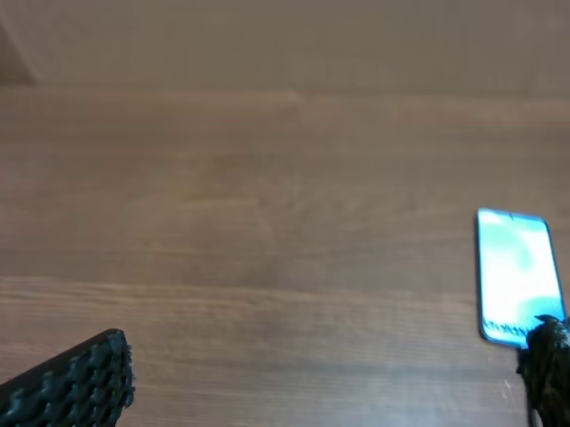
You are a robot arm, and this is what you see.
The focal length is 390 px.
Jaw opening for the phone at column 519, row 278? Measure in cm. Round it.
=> Looks like 8 centimeters.
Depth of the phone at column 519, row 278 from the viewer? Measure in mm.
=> I'd estimate 377 millimeters.
